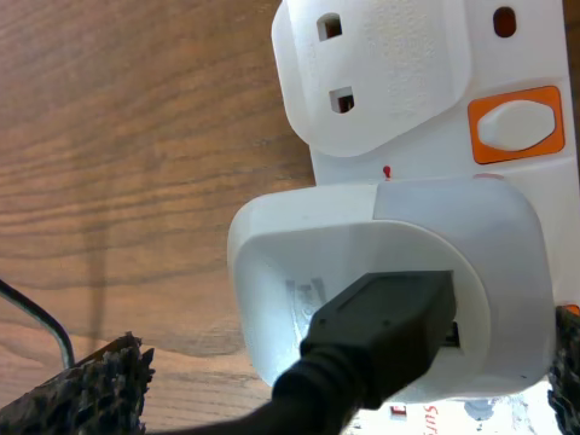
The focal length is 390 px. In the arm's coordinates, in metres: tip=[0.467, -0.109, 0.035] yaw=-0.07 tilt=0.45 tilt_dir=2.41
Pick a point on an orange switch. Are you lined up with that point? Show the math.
Orange switch: at (517, 125)
Going straight down, the gripper lands at: (373, 295)
Error right in the image ≈ 0.039 m
Error up in the image ≈ 0.056 m
Image right, in the arm's axes = (cos(yaw), sin(yaw)) = (cos(-0.07), sin(-0.07)) = (0.998, -0.070)
Image up, in the arm's axes = (-sin(yaw), cos(yaw)) = (0.070, 0.998)
Move = error right · image right + error up · image up = 0.039 · (0.998, -0.070) + 0.056 · (0.070, 0.998) = (0.043, 0.053) m
Goal = tip + move = (0.467, -0.109) + (0.043, 0.053) = (0.510, -0.056) m
Length of the move = √(0.043² + 0.053²) = 0.068 m
Lined up (within 0.02 m)? 0.068 ≥ 0.02, so no
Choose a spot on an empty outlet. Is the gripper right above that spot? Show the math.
Empty outlet: at (366, 65)
Going straight down, the gripper lands at: (373, 295)
Error right in the image ≈ 0.005 m
Error up in the image ≈ 0.071 m
Image right, in the arm's axes = (cos(yaw), sin(yaw)) = (cos(-0.07), sin(-0.07)) = (0.998, -0.070)
Image up, in the arm's axes = (-sin(yaw), cos(yaw)) = (0.070, 0.998)
Move = error right · image right + error up · image up = 0.005 · (0.998, -0.070) + 0.071 · (0.070, 0.998) = (0.010, 0.071) m
Goal = tip + move = (0.467, -0.109) + (0.010, 0.071) = (0.477, -0.038) m
Length of the move = √(0.010² + 0.071²) = 0.072 m
Lined up (within 0.02 m)? 0.072 ≥ 0.02, so no
